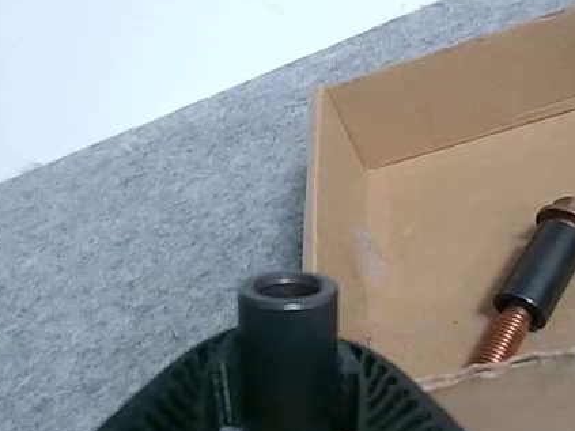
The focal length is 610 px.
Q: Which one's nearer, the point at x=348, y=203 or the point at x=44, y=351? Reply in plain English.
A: I'd say the point at x=348, y=203.
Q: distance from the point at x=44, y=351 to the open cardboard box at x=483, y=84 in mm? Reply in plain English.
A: Just about 229 mm.
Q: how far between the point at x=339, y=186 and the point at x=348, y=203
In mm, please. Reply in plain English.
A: approx 10 mm
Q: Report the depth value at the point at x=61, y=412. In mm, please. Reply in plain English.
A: 253 mm from the camera.
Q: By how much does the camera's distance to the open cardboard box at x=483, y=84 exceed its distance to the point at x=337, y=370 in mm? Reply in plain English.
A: Around 138 mm deeper.
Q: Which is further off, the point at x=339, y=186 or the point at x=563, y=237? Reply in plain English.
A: Farther: the point at x=339, y=186
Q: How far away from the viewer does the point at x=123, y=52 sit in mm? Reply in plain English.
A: 403 mm or so.
